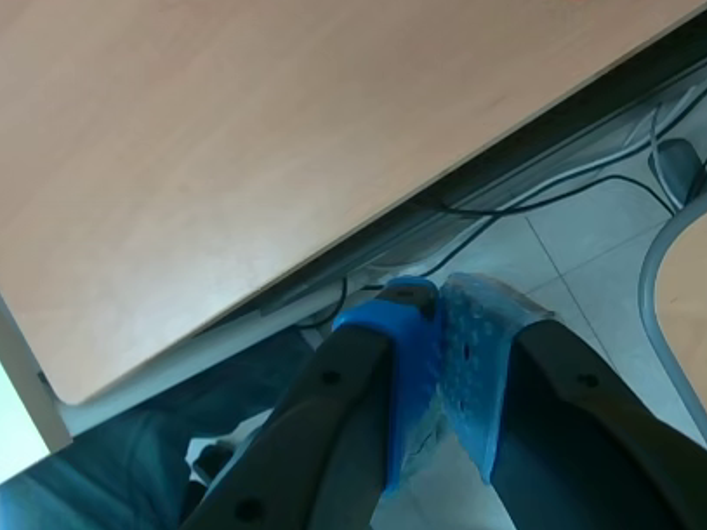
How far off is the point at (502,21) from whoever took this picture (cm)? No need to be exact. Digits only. 36
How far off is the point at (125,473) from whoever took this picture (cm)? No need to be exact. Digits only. 87
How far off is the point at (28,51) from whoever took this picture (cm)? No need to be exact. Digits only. 50
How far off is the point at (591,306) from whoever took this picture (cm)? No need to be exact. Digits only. 105
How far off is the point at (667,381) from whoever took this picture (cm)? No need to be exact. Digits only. 102
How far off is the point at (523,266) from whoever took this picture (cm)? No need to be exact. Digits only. 108
